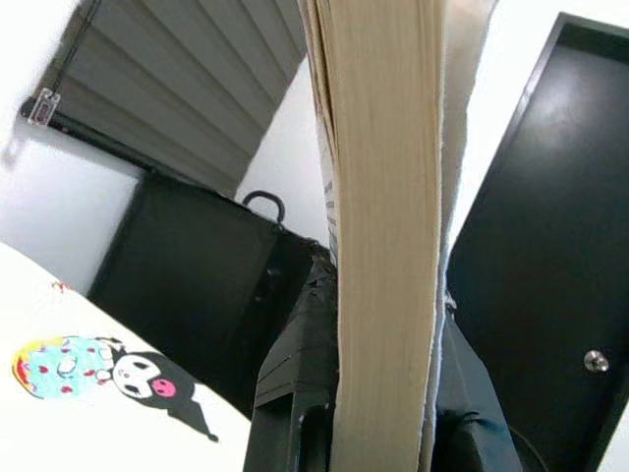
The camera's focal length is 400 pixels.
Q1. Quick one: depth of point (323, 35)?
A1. 2.4 inches

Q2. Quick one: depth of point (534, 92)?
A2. 57.2 inches

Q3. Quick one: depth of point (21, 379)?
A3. 20.0 inches

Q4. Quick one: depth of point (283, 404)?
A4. 2.6 inches

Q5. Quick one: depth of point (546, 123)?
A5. 56.8 inches

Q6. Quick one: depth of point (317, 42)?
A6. 2.5 inches

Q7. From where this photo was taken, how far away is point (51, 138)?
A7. 35.7 inches

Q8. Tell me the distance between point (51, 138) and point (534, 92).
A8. 59.5 inches

